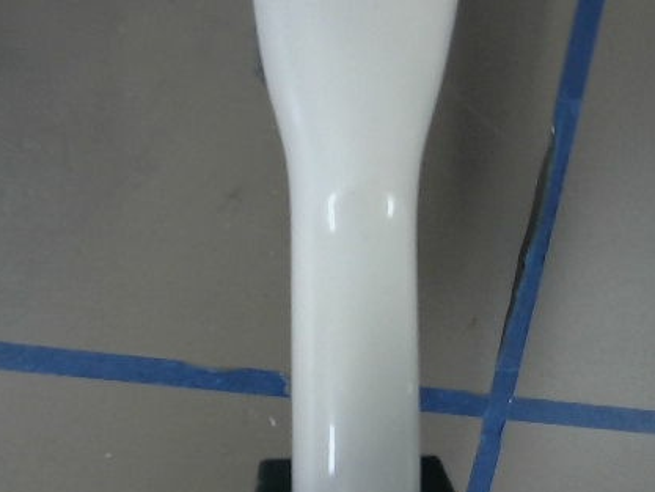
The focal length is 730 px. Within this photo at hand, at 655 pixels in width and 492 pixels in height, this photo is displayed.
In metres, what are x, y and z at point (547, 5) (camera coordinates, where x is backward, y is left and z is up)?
(-0.247, -0.074, 0.081)

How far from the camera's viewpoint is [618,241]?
0.907 ft

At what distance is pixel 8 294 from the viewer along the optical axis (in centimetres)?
24.1

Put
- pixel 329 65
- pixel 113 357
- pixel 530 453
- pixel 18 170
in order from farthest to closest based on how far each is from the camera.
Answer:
pixel 530 453 > pixel 113 357 > pixel 18 170 > pixel 329 65

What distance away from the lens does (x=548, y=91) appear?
0.836 feet

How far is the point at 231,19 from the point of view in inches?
9.21

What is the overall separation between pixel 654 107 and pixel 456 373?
12.1 centimetres

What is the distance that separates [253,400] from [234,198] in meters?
0.075

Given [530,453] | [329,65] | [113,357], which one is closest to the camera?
[329,65]

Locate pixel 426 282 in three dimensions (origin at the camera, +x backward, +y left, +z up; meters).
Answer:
(-0.266, -0.036, -0.013)

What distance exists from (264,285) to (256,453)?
6.5 cm

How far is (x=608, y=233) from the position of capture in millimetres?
275

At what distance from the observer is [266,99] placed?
0.792ft

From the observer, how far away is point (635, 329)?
28.7 cm

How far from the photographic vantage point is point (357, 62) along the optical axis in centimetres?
13.3

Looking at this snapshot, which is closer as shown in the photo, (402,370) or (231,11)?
(402,370)

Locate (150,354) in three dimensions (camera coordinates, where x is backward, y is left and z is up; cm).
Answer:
(-25.5, 6.3, -3.8)

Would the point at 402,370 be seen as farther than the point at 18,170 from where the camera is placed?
No

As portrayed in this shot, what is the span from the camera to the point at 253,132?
0.243m

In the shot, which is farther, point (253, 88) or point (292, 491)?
point (253, 88)

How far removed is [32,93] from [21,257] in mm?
54

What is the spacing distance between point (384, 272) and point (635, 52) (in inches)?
6.88

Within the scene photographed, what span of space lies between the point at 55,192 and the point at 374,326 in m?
0.147
